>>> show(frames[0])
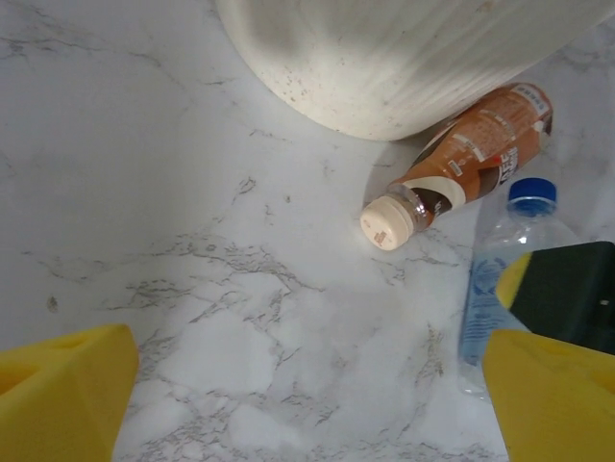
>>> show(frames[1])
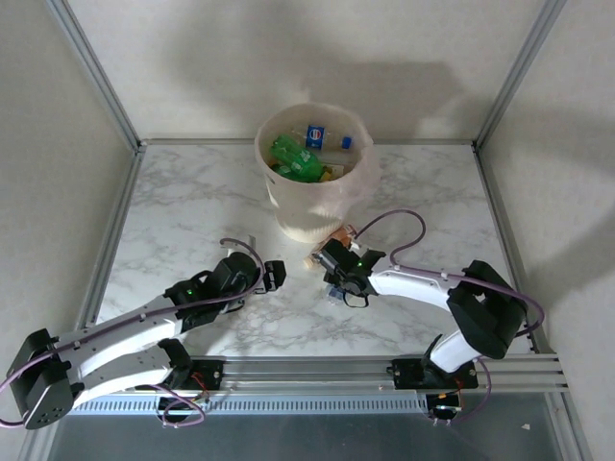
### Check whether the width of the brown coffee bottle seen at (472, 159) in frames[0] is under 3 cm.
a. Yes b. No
b

